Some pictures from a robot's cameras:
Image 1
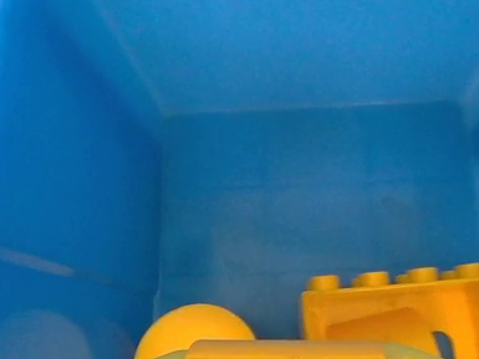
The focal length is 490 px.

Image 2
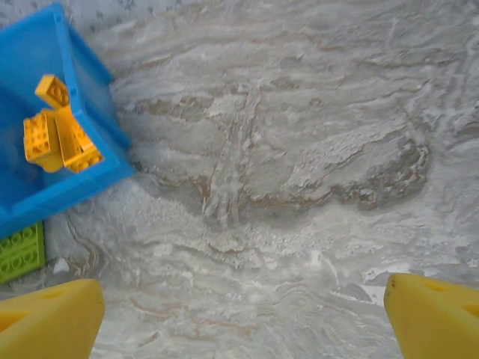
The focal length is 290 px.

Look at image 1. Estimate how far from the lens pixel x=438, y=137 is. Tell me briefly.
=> Along the camera's viewing axis, pixel x=438, y=137 is 19.1 cm out.
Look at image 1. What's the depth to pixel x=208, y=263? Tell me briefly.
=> The range from the camera to pixel x=208, y=263 is 18.7 cm.
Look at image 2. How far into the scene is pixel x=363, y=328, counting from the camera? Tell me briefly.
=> From the lens, pixel x=363, y=328 is about 26.8 cm away.
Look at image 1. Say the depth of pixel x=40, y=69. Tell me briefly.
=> Pixel x=40, y=69 appears at a camera distance of 11.1 cm.
